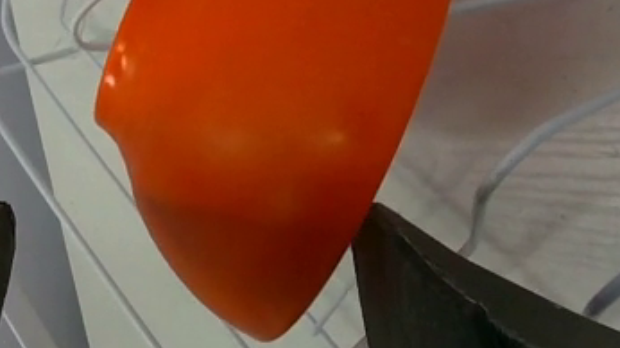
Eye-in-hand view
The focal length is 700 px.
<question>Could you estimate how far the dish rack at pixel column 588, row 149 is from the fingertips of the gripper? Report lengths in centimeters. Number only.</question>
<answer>12.3</answer>
